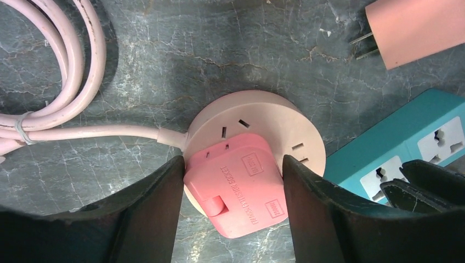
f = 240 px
**Question:** If the arm must grab whichever item is horizontally nearer the right edge of the image, which does it take, the plug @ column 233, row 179 or the teal power strip?
**Answer:** the teal power strip

**Question:** If the plug and the teal power strip were packed in a box in reverse order from how the photo shows them, which side would the plug be on, right or left?
**Answer:** right

